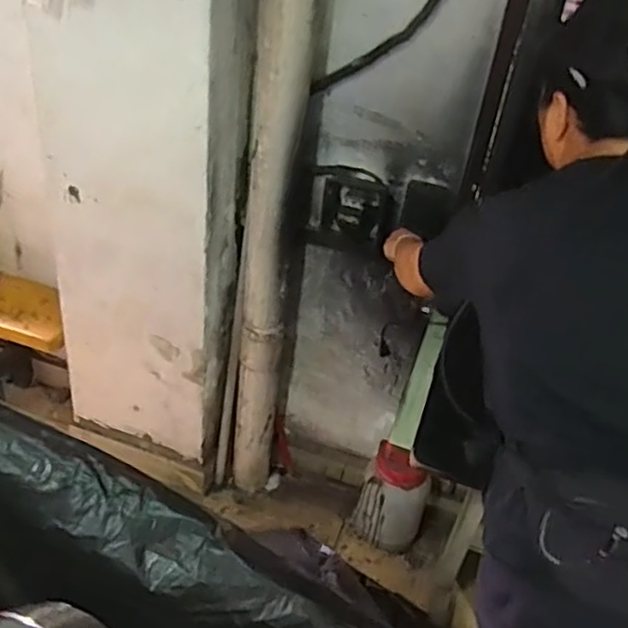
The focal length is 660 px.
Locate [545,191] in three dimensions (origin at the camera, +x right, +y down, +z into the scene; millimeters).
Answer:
(295, -156, 842)

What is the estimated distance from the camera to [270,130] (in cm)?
134.4

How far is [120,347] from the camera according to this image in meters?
1.767

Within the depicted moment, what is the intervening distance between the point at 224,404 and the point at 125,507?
117.4 centimetres

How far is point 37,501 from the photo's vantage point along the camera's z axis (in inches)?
23.80

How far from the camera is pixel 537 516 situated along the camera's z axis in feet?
2.655

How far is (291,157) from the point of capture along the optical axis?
54.57 inches

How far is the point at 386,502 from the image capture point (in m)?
1.740

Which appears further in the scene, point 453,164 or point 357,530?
point 357,530

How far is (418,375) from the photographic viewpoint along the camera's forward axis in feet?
4.118

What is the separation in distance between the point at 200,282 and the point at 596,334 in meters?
0.956

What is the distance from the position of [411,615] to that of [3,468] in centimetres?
98.5

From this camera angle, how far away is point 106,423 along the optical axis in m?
1.945

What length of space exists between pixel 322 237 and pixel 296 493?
89.2cm

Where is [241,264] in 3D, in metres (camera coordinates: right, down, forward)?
(-0.182, -0.125, 1.648)

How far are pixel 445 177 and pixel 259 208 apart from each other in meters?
0.407

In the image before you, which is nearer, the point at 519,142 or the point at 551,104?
the point at 551,104

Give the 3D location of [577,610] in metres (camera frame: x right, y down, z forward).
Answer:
(0.318, 0.358, 0.797)

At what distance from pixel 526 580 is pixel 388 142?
93.0cm

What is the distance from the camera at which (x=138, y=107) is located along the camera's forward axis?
1.385m

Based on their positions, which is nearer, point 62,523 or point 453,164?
point 62,523

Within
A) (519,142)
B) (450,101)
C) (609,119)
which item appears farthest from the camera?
(450,101)

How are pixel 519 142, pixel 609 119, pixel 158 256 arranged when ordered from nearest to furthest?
pixel 609 119
pixel 519 142
pixel 158 256
